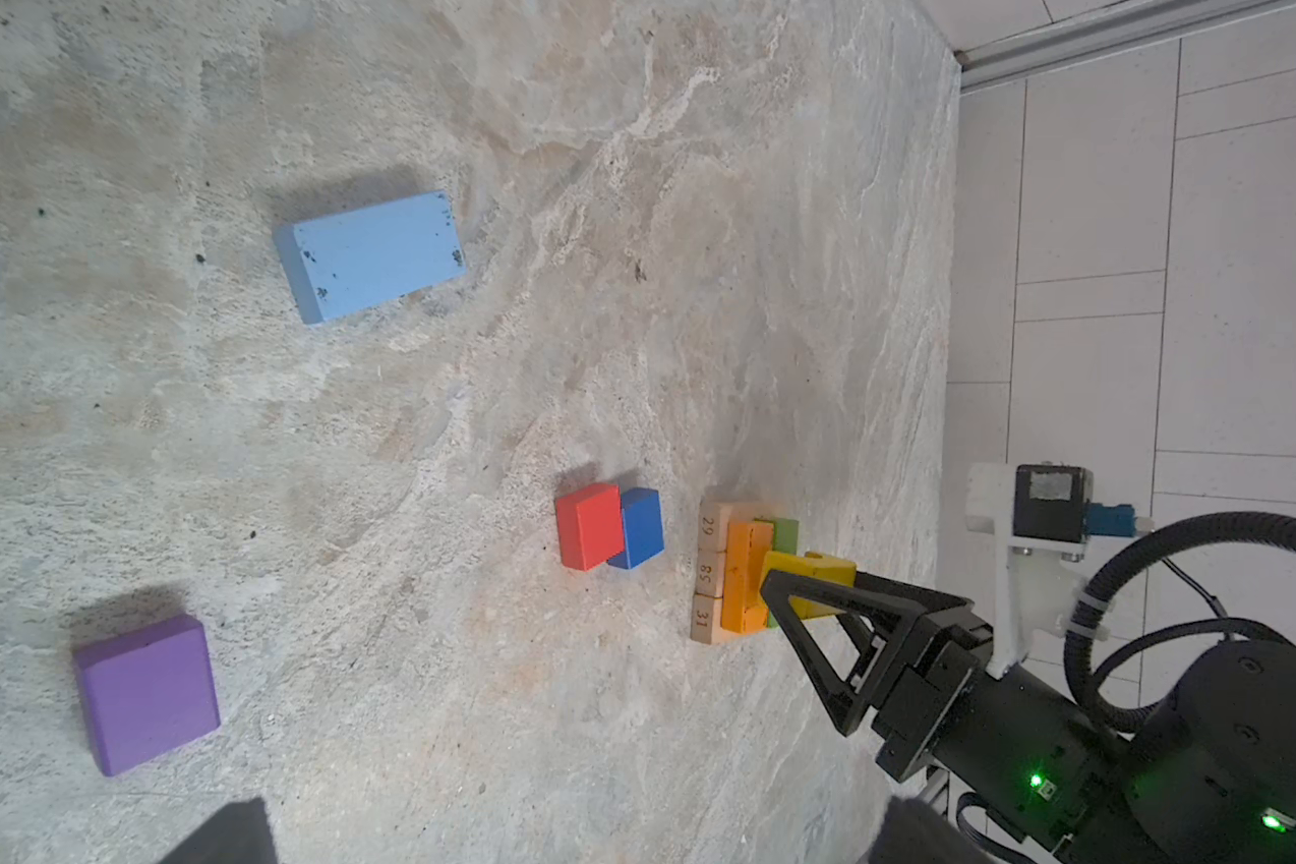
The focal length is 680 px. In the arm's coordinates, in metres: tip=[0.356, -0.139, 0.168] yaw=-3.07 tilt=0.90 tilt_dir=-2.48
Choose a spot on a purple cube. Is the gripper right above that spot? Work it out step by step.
Purple cube: pixel (143, 674)
Where the gripper would land: (198, 633)
Offset right in the picture ≈ -0.014 m
Offset up in the picture ≈ -0.007 m
Picture right, in the arm's axes = (cos(yaw), sin(yaw)) = (cos(-3.07), sin(-3.07)) = (-0.997, -0.072)
Picture up, in the arm's axes = (-sin(yaw), cos(yaw)) = (0.072, -0.997)
Move = offset right · picture right + offset up · picture up = -0.014 · (-0.997, -0.072) + (-0.007) · (0.072, -0.997) = (0.013, 0.008) m
New position = tip + move = (0.356, -0.139) + (0.013, 0.008) = (0.369, -0.131) m
Length of the move = √(0.013² + 0.008²) = 0.015 m
Lined up (within 0.02 m)? 0.015 < 0.02, so yes
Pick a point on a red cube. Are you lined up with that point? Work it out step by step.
Red cube: pixel (591, 509)
Where the gripper would land: (198, 633)
Offset right in the picture ≈ 0.163 m
Offset up in the picture ≈ 0.020 m
Picture right, in the arm's axes = (cos(yaw), sin(yaw)) = (cos(-3.07), sin(-3.07)) = (-0.997, -0.072)
Picture up, in the arm's axes = (-sin(yaw), cos(yaw)) = (0.072, -0.997)
Move = offset right · picture right + offset up · picture up = 0.163 · (-0.997, -0.072) + 0.020 · (0.072, -0.997) = (-0.161, -0.032) m
New position = tip + move = (0.356, -0.139) + (-0.161, -0.032) = (0.195, -0.171) m
Length of the move = √((-0.161)² + (-0.032)²) = 0.164 m
Lined up (within 0.02 m)? 0.164 ≥ 0.02, so no
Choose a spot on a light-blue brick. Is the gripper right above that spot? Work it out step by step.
Light-blue brick: pixel (360, 258)
Where the gripper would land: (198, 633)
Offset right in the picture ≈ 0.048 m
Offset up in the picture ≈ 0.106 m
Picture right, in the arm's axes = (cos(yaw), sin(yaw)) = (cos(-3.07), sin(-3.07)) = (-0.997, -0.072)
Picture up, in the arm's axes = (-sin(yaw), cos(yaw)) = (0.072, -0.997)
Move = offset right · picture right + offset up · picture up = 0.048 · (-0.997, -0.072) + 0.106 · (0.072, -0.997) = (-0.040, -0.109) m
New position = tip + move = (0.356, -0.139) + (-0.040, -0.109) = (0.316, -0.248) m
Length of the move = √((-0.040)² + (-0.109)²) = 0.116 m
Lined up (within 0.02 m)? 0.116 ≥ 0.02, so no
